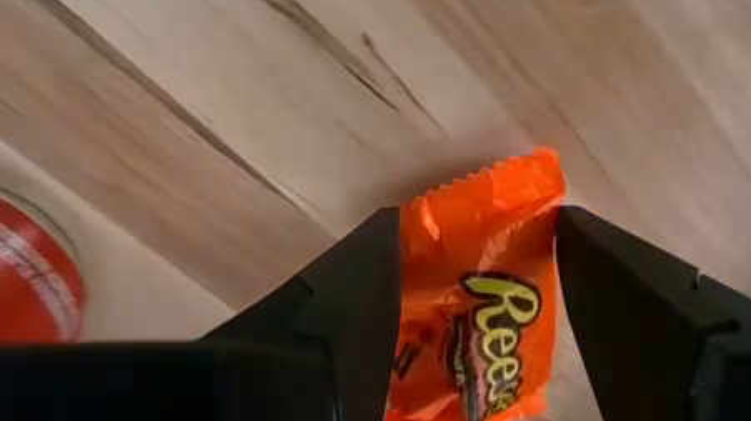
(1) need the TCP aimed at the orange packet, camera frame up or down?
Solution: down
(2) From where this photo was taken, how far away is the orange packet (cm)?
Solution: roughly 10.3 centimeters
